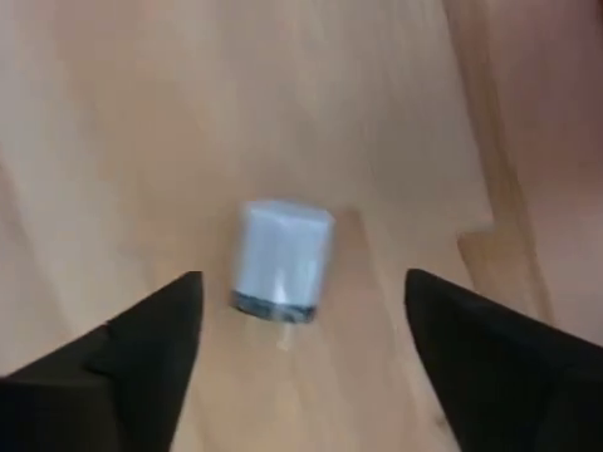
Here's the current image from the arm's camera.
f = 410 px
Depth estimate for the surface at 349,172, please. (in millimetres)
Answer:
158 millimetres.
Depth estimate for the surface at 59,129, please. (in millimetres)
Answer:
170 millimetres.
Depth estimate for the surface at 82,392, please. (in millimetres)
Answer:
49 millimetres.
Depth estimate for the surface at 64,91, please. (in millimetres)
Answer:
166 millimetres.
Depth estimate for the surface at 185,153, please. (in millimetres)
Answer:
165 millimetres.
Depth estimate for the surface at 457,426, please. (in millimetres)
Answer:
87 millimetres.
